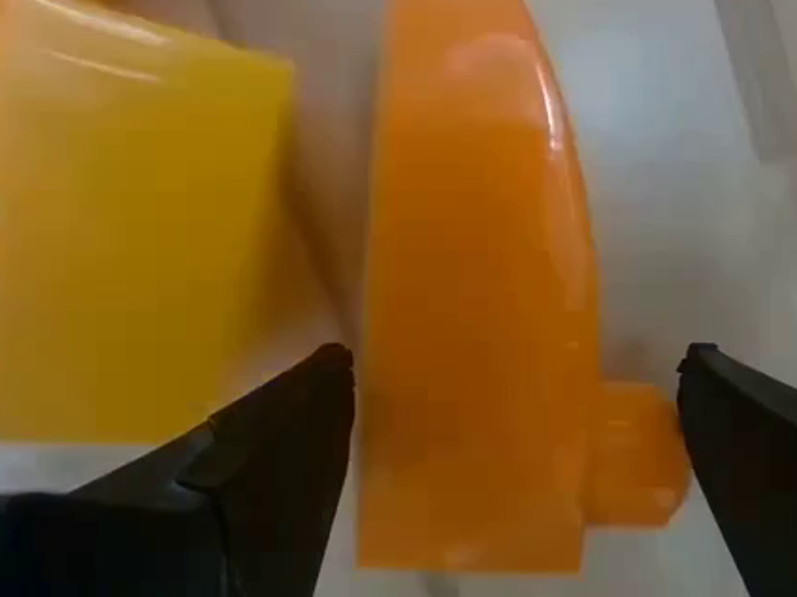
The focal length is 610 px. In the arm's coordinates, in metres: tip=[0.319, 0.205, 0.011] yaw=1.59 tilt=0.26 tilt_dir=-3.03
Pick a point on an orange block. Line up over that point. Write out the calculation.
Orange block: pixel (477, 371)
Going straight down, the gripper lands at: (519, 370)
Gap right in the picture ≈ -0.008 m
Gap up in the picture ≈ 0.002 m
Picture right, in the arm's axes = (cos(yaw), sin(yaw)) = (cos(1.59), sin(1.59)) = (-0.019, 1.000)
Picture up, in the arm's axes = (-sin(yaw), cos(yaw)) = (-1.000, -0.019)
Move = gap right × picture right + gap up × picture up = -0.008 × (-0.019, 1.000) + 0.002 × (-1.000, -0.019) = (-0.002, -0.008) m
Target = tip + move = (0.319, 0.205) + (-0.002, -0.008) = (0.317, 0.197) m
Distance to move = √((-0.002)² + (-0.008)²) = 0.008 m
Lined up already (within 0.02 m)? 0.008 < 0.02, so yes
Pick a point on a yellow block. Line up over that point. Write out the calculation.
Yellow block: pixel (119, 219)
Going straight down, the gripper lands at: (519, 370)
Gap right in the picture ≈ -0.062 m
Gap up in the picture ≈ 0.028 m
Picture right, in the arm's axes = (cos(yaw), sin(yaw)) = (cos(1.59), sin(1.59)) = (-0.019, 1.000)
Picture up, in the arm's axes = (-sin(yaw), cos(yaw)) = (-1.000, -0.019)
Move = gap right × picture right + gap up × picture up = -0.062 × (-0.019, 1.000) + 0.028 × (-1.000, -0.019) = (-0.027, -0.063) m
Target = tip + move = (0.319, 0.205) + (-0.027, -0.063) = (0.292, 0.142) m
Distance to move = √((-0.027)² + (-0.063)²) = 0.069 m
Lined up already (within 0.02 m)? 0.069 ≥ 0.02, so no
